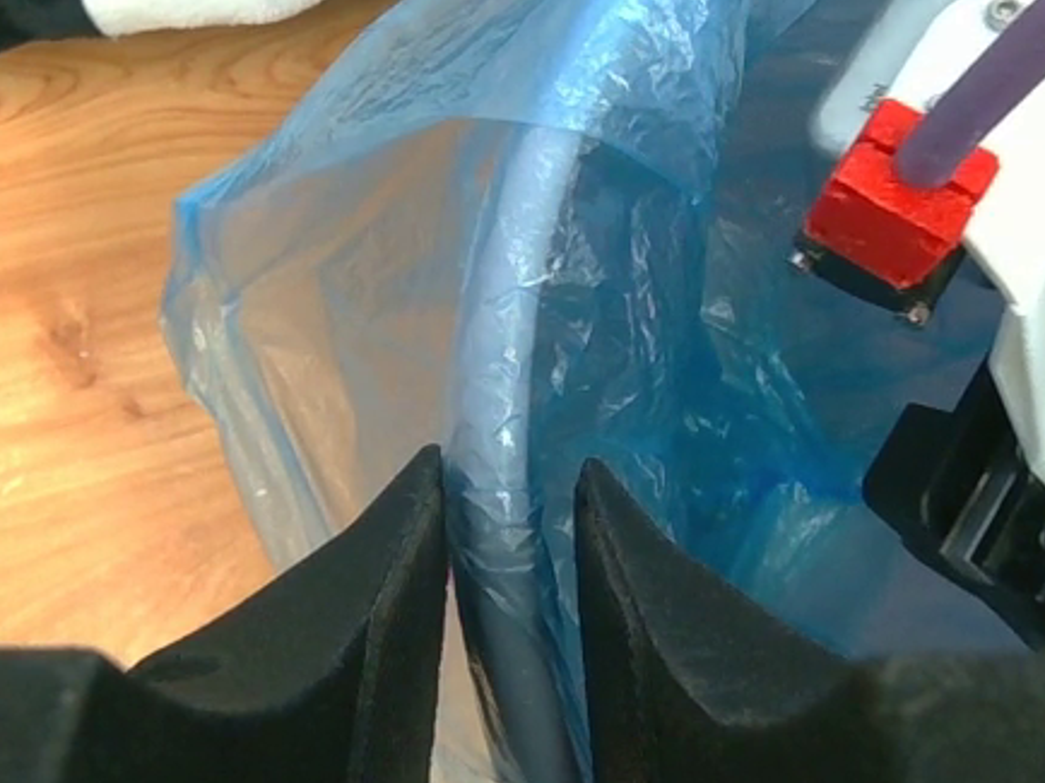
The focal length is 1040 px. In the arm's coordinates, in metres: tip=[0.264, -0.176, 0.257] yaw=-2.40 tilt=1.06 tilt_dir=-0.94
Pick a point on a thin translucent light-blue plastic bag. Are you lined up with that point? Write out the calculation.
Thin translucent light-blue plastic bag: at (482, 273)
Going straight down, the gripper lands at: (507, 472)
Gap right in the picture ≈ -0.008 m
Gap up in the picture ≈ 0.022 m
Picture right, in the arm's axes = (cos(yaw), sin(yaw)) = (cos(-2.40), sin(-2.40)) = (-0.737, -0.675)
Picture up, in the arm's axes = (-sin(yaw), cos(yaw)) = (0.675, -0.737)
Move = gap right · picture right + gap up · picture up = -0.008 · (-0.737, -0.675) + 0.022 · (0.675, -0.737) = (0.021, -0.011) m
Goal = tip + move = (0.264, -0.176) + (0.021, -0.011) = (0.285, -0.187) m
Distance to move = √(0.021² + (-0.011)²) = 0.024 m
Lined up (within 0.02 m)? 0.024 ≥ 0.02, so no
